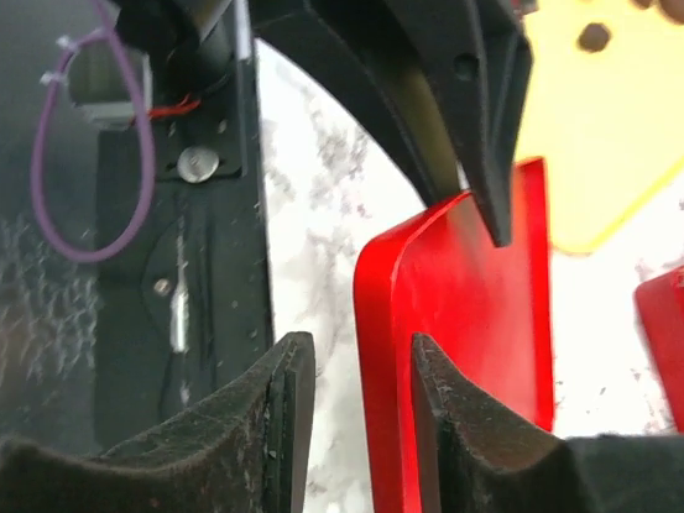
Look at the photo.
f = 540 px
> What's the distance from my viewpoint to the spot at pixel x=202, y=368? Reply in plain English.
Measured from the camera, the spot at pixel x=202, y=368 is 39.3 cm away.
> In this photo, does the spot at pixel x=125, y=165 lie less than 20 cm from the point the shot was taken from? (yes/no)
no
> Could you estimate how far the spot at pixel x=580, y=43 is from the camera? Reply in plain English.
The spot at pixel x=580, y=43 is at a depth of 47.2 cm.
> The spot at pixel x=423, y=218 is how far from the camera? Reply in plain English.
The spot at pixel x=423, y=218 sits 17.1 cm from the camera.
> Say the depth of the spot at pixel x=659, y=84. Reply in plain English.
The distance between the lens and the spot at pixel x=659, y=84 is 46.6 cm.
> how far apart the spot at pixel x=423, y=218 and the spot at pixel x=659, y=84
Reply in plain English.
The actual distance between the spot at pixel x=423, y=218 and the spot at pixel x=659, y=84 is close to 41.8 cm.
